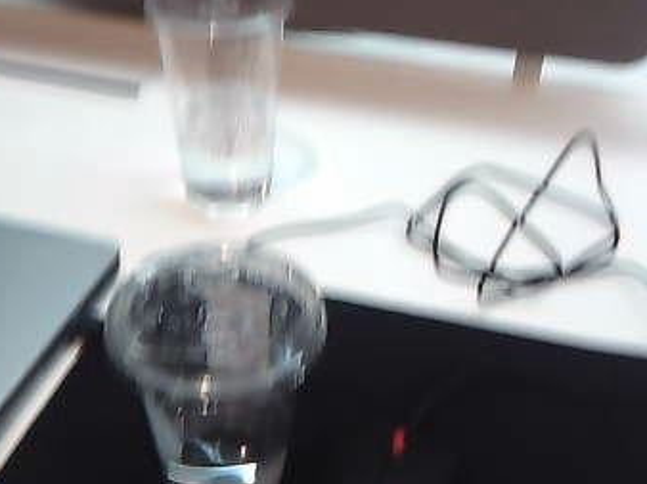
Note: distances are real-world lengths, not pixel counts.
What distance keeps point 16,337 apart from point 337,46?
18.59 inches

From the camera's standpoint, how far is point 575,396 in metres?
0.487

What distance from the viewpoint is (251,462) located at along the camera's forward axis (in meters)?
0.390

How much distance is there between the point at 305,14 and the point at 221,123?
27.7cm

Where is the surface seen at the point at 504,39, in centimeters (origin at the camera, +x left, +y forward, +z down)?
(-15.5, 76.9, -17.4)

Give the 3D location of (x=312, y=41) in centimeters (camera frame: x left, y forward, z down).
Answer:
(1.1, 85.2, -19.5)

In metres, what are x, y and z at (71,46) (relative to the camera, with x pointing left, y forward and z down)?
(0.244, 0.837, -0.190)

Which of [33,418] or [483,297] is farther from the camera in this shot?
[483,297]

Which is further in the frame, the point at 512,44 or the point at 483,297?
the point at 512,44

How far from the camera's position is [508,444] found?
0.458 m

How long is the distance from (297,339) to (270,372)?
2.1 cm

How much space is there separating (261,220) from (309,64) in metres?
0.250

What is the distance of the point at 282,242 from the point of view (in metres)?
0.599

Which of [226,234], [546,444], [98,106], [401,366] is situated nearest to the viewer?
[546,444]

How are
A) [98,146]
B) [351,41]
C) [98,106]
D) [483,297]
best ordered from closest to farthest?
1. [483,297]
2. [98,146]
3. [98,106]
4. [351,41]

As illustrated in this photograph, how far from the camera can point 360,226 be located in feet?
2.020

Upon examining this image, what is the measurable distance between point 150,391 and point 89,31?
60.3 cm

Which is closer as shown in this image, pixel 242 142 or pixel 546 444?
pixel 546 444

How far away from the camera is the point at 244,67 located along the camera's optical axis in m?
0.551

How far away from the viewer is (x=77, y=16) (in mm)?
890

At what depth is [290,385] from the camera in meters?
0.363

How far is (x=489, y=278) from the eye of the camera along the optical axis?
572mm

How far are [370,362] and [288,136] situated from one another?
0.265m
